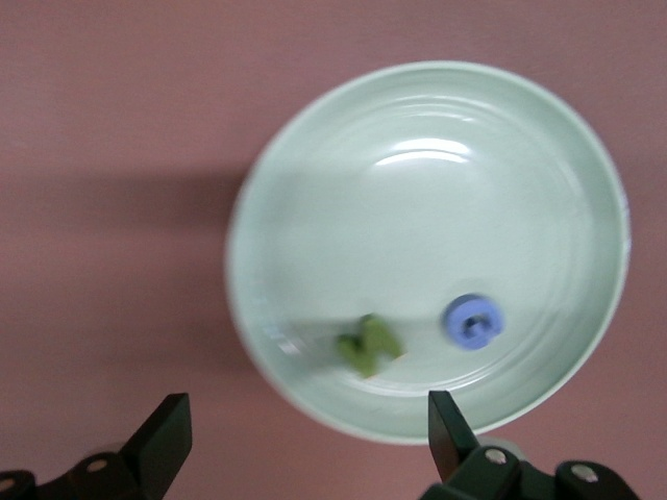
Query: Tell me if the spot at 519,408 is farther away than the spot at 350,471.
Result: no
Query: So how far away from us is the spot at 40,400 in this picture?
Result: 24.2 centimetres
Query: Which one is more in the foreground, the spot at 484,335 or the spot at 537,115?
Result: the spot at 537,115
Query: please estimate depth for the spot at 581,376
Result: 24.1 centimetres
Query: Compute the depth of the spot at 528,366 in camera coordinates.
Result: 22.3 centimetres
